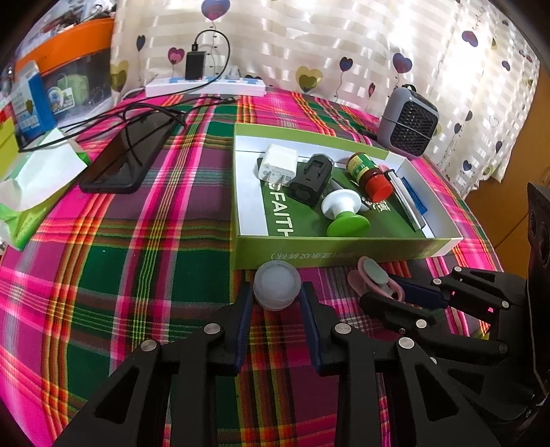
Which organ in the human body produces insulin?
The pancreas
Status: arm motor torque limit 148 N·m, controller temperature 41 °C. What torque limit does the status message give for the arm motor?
The arm motor torque limit is 148 N·m.
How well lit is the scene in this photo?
Brightly lit
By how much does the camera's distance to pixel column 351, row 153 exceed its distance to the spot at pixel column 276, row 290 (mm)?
From the camera, pixel column 351, row 153 is more distant than the spot at pixel column 276, row 290 by 119 millimeters.
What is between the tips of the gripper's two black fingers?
A small, round, pale grey object is between the fingertips.
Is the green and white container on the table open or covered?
Open at the top
